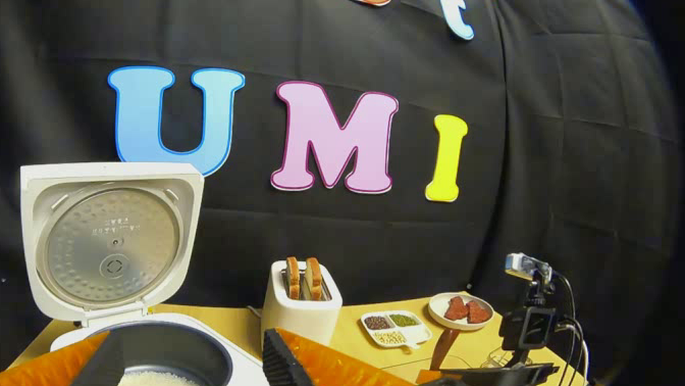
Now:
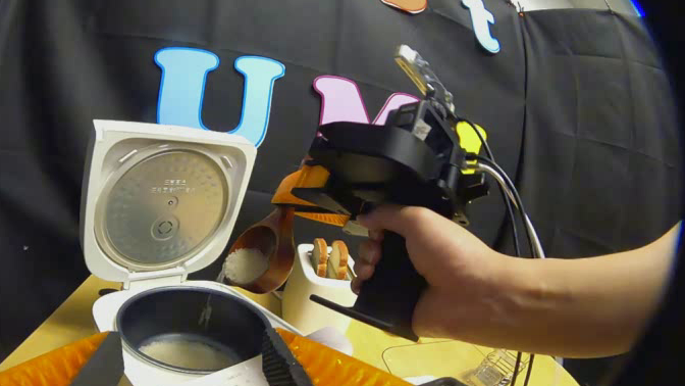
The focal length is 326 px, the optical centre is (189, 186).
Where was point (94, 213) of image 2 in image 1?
[36, 260]
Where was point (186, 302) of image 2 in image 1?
[148, 336]
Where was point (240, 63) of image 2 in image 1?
[197, 78]
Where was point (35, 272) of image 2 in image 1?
[14, 303]
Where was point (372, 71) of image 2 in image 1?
[339, 72]
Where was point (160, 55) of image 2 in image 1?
[114, 76]
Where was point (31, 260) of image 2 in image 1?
[9, 292]
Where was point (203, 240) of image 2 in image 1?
[160, 273]
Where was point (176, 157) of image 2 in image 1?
[114, 196]
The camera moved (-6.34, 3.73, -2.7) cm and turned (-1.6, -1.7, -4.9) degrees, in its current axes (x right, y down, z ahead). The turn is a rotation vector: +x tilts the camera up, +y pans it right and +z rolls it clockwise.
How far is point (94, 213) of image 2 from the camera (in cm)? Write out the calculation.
Same point in image 1: (36, 260)
Lens distortion: too large to triangulate
Depth by eye ~ 38.2 cm
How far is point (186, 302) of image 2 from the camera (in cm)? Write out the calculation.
Same point in image 1: (148, 336)
Lens distortion: too large to triangulate
Depth by eye ~ 47.3 cm
